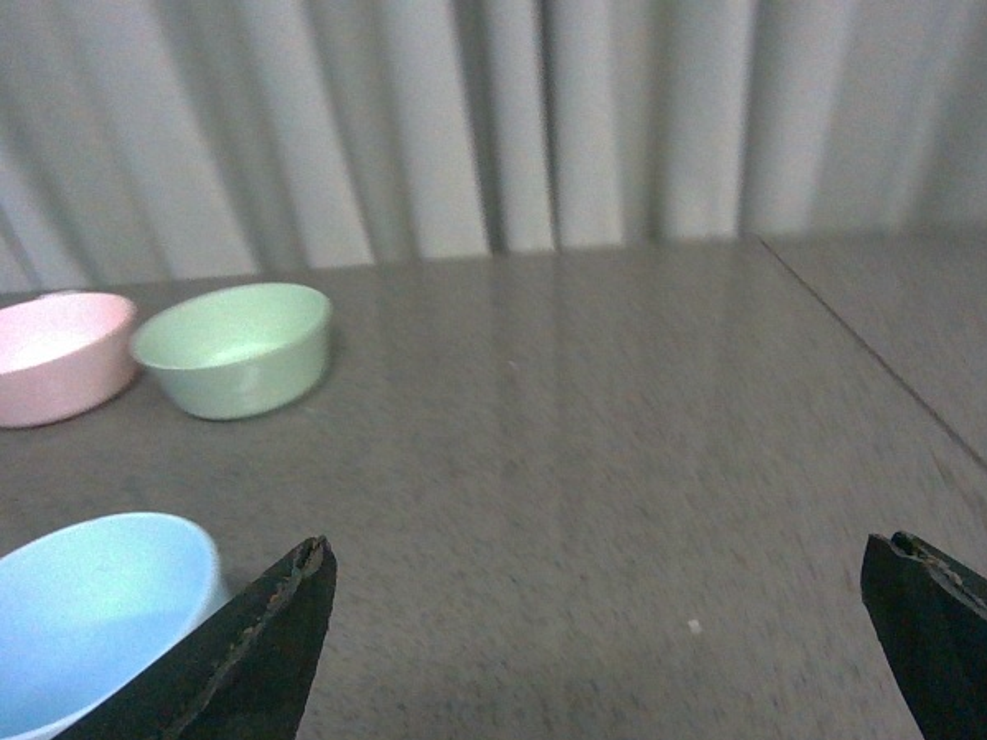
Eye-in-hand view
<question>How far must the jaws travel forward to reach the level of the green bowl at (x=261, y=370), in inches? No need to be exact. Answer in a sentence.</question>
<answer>Projected onto the approach axis, the distance from the fingertips to the green bowl at (x=261, y=370) comes to 10 in.</answer>
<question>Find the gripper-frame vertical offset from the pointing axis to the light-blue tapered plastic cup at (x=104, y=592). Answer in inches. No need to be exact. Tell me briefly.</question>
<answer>The gripper should go 4 in down.</answer>
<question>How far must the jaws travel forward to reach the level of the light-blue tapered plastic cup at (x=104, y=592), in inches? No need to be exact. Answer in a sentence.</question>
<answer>Projected onto the approach axis, the distance from the fingertips to the light-blue tapered plastic cup at (x=104, y=592) comes to 3 in.</answer>
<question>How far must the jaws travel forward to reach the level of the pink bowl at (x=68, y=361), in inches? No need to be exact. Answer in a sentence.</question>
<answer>Projected onto the approach axis, the distance from the fingertips to the pink bowl at (x=68, y=361) comes to 11 in.</answer>
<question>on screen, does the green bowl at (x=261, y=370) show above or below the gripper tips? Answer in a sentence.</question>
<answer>The green bowl at (x=261, y=370) appears above the gripper tips in the image.</answer>
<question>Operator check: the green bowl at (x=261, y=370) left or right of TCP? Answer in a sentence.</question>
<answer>The green bowl at (x=261, y=370) is positioned to the gripper's left.</answer>
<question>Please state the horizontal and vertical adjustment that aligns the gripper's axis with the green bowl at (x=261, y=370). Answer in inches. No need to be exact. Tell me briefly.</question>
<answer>It's 6 in left and 4 in down.</answer>
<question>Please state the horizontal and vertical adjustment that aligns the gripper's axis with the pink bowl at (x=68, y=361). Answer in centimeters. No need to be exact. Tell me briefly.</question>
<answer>Move the gripper 28 cm left and 10 cm down.</answer>
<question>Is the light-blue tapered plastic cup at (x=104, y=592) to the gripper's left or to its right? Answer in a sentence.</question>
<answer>The light-blue tapered plastic cup at (x=104, y=592) is positioned to the gripper's left.</answer>
